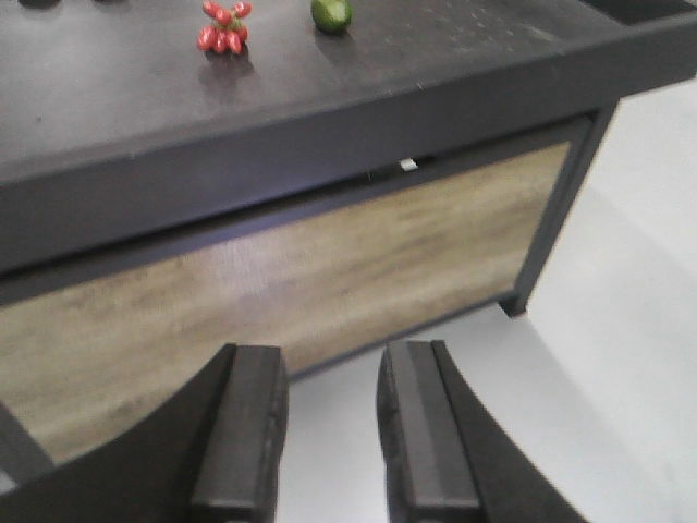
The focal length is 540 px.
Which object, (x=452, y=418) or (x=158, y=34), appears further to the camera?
(x=158, y=34)

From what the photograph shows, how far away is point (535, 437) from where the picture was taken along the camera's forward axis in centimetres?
109.1

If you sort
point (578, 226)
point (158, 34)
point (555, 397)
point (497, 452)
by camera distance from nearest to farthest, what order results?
point (497, 452)
point (158, 34)
point (555, 397)
point (578, 226)

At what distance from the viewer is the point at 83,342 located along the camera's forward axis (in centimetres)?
74.2

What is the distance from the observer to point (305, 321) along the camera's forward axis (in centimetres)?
93.4

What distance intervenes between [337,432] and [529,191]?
60.2 cm

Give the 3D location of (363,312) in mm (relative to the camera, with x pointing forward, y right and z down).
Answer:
(992, 51, 138)

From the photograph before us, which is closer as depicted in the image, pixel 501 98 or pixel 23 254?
pixel 23 254

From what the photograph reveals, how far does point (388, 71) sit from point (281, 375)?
2.221 ft

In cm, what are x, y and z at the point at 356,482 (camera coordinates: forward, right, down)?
(102.3, 4.0, 46.4)

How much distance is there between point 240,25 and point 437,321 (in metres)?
0.704

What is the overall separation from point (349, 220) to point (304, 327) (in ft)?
0.796

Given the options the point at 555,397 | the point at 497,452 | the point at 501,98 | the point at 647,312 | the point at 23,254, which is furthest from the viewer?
the point at 647,312

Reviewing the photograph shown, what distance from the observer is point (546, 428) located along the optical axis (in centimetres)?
110.5

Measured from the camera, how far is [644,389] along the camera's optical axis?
3.841 feet

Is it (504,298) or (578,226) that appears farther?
(578,226)

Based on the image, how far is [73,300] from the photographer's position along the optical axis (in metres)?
0.686

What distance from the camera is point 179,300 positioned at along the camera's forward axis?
0.764m

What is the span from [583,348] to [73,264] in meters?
1.087

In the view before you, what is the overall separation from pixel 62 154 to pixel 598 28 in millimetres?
791

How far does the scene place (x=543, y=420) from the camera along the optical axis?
1.116 m

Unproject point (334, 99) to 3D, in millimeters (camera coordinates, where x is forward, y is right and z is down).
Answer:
(563, -1, -145)

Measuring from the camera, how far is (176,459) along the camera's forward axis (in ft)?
0.271
